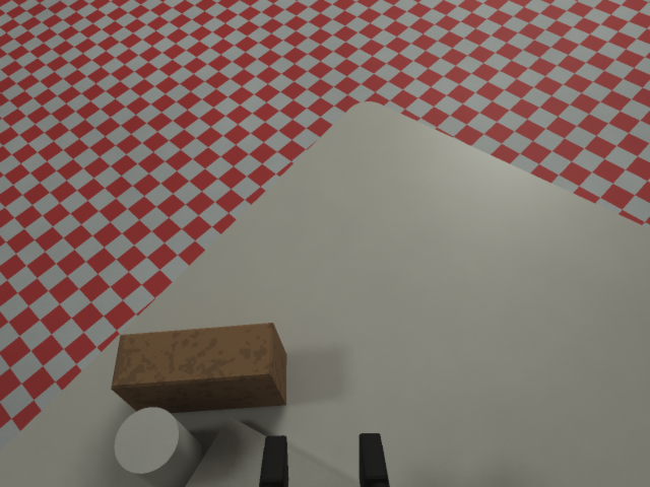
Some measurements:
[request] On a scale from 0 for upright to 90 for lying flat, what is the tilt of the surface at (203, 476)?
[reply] 90°
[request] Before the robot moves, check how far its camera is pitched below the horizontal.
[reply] 55°
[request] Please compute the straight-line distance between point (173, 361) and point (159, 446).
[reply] 1 inch
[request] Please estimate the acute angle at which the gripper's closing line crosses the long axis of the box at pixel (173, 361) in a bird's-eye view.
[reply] 0°
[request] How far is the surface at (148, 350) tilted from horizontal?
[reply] 0°
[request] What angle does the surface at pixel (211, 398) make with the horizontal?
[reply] 90°
